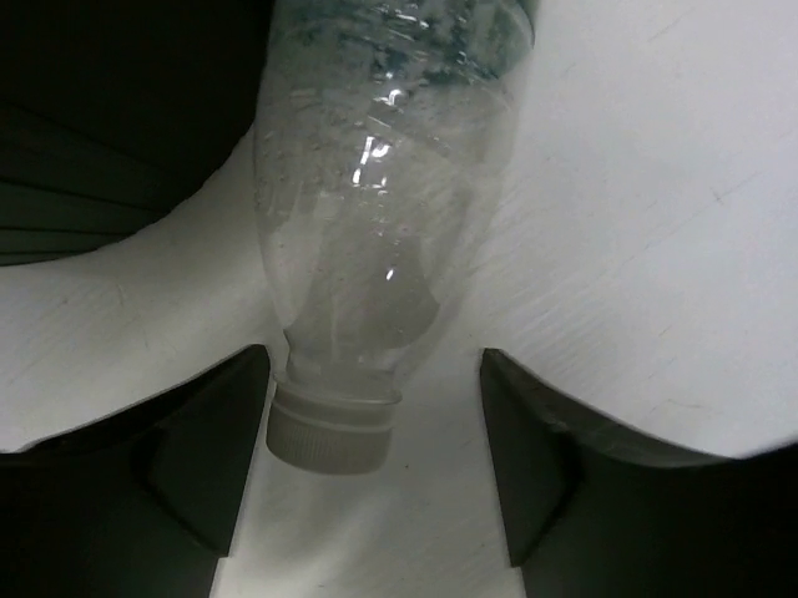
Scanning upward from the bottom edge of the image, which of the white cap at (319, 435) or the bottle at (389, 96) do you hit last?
The bottle.
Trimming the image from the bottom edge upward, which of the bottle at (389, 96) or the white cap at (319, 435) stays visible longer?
The bottle.
